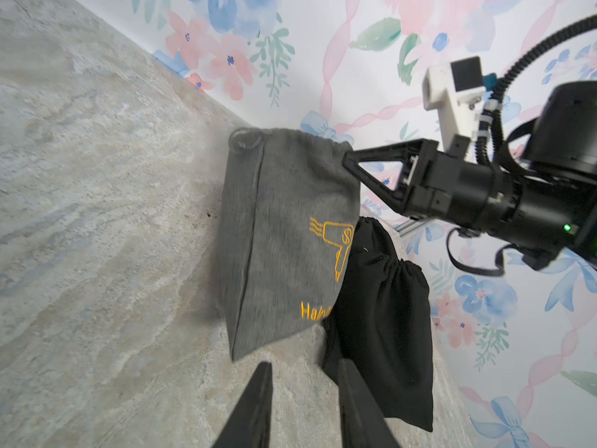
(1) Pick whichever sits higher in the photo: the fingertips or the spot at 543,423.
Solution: the fingertips
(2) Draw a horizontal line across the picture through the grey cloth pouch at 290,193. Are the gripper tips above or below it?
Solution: below
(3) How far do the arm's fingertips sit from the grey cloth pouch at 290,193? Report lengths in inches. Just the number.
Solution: 7.8
